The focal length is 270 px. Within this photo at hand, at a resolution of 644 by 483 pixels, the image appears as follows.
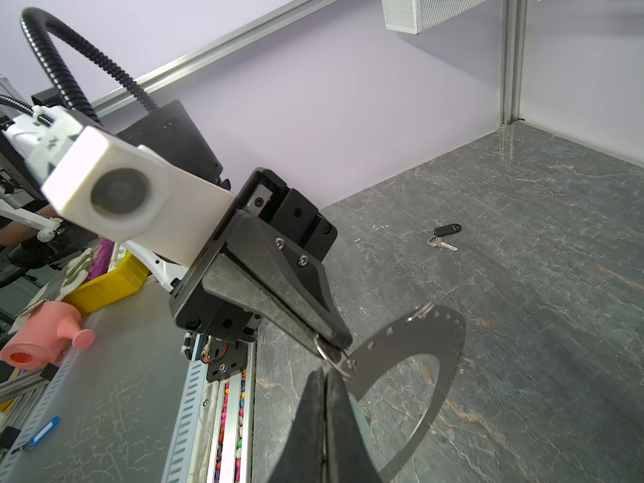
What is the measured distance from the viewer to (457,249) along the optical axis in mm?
462

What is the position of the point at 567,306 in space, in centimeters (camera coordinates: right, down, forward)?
(30.9, 7.7, 34.2)

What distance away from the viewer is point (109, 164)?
4.00 inches

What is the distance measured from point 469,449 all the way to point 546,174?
1.551ft

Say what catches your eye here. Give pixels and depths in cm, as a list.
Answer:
- black-headed key (443, 232): 49.8 cm

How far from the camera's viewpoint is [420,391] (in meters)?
0.339

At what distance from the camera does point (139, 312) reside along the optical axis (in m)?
0.676

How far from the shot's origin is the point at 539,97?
609 mm

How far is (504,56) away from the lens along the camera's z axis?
62.0cm

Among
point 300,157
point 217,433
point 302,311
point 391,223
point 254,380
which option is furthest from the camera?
point 300,157

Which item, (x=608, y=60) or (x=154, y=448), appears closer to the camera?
(x=154, y=448)

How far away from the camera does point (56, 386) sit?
1.969ft

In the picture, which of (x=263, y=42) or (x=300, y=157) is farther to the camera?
(x=300, y=157)

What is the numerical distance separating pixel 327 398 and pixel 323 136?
0.661 meters

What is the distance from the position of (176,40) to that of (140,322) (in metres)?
0.584

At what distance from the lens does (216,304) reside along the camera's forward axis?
0.536 ft

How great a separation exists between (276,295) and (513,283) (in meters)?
0.391

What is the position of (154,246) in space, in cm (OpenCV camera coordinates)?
(-9.1, 0.3, 14.8)
